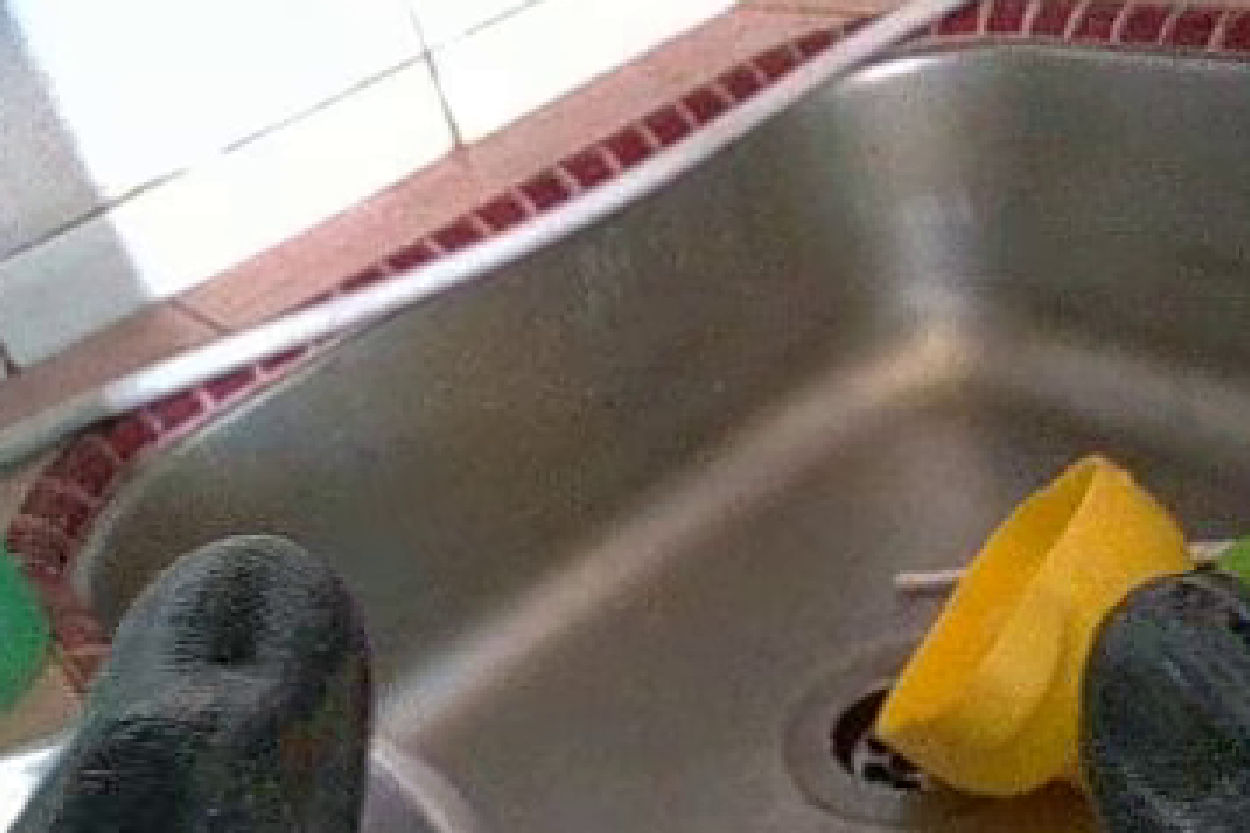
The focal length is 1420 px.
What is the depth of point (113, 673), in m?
0.09
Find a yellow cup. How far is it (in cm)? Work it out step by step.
Position in the image: (985, 708)
Opposite edges: (953, 787), (1141, 487)
Span in the image = √((1141 − 953)² + (787 − 487)²) = 354 px
True span ≈ 10.2 cm
Depth = focal length × true span / span in the image = 1420 × 10.2 / 354 = 40.9 cm
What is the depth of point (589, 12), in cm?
57.8
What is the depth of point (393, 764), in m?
0.23
